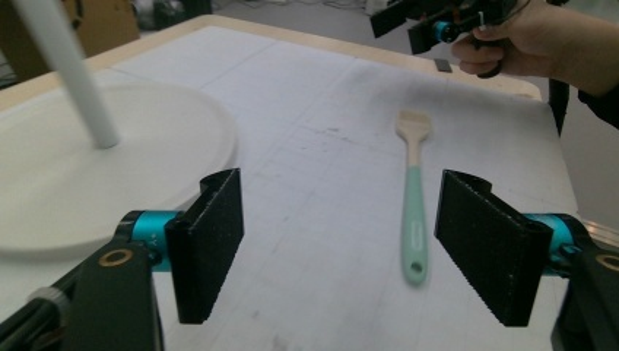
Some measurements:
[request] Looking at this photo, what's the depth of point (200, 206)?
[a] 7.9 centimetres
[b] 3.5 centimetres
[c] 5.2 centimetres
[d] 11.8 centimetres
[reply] [a] 7.9 centimetres
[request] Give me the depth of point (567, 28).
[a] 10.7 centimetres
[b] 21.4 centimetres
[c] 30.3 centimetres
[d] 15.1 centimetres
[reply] [c] 30.3 centimetres
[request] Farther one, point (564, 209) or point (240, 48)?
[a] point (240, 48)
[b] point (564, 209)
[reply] [a] point (240, 48)
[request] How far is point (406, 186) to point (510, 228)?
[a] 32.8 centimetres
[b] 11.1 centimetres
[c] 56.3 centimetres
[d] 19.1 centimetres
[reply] [d] 19.1 centimetres
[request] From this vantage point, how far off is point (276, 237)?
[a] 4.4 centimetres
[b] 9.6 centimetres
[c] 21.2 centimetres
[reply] [c] 21.2 centimetres
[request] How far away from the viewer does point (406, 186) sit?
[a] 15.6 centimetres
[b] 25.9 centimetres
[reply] [b] 25.9 centimetres
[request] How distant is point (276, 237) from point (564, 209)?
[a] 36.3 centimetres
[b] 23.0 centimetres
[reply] [b] 23.0 centimetres
